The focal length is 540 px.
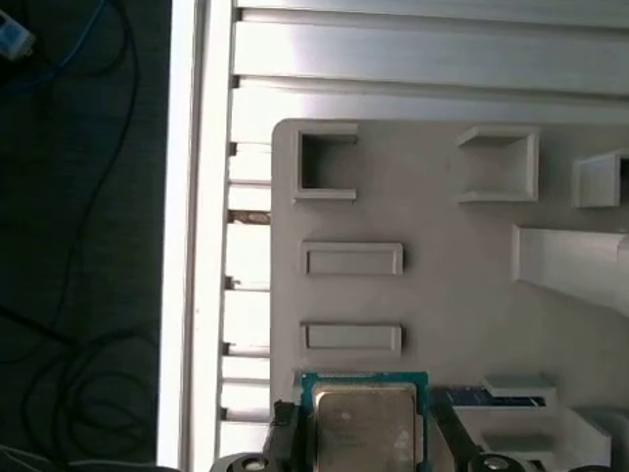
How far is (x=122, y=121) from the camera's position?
115.4 cm

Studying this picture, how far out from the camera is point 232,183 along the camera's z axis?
32.2 centimetres

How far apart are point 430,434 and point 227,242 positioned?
20.5 centimetres

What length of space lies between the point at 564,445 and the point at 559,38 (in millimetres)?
241

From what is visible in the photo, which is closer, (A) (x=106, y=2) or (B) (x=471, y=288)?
(B) (x=471, y=288)

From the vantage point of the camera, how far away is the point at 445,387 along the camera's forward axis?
0.313 metres

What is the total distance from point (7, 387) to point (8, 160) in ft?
1.620

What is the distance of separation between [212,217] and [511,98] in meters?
0.192

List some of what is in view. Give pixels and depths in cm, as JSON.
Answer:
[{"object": "tall T-shaped post", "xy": [612, 267], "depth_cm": 19.6}, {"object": "grey tray", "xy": [469, 288], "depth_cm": 31.1}, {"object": "cpu", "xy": [361, 446], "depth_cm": 15.0}]

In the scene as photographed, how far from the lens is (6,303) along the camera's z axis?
1178 millimetres

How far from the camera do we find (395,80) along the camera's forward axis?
0.313 m

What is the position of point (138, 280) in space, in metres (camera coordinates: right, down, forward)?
(-0.379, 0.095, 1.174)

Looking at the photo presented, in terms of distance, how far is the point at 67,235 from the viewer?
1168 millimetres

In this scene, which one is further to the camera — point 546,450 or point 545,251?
point 546,450

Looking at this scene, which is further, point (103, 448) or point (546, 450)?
point (103, 448)

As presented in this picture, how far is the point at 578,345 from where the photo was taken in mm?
312

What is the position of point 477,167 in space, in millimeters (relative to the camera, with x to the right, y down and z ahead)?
(95, -40, 307)

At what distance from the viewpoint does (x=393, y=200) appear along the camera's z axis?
31.0 cm
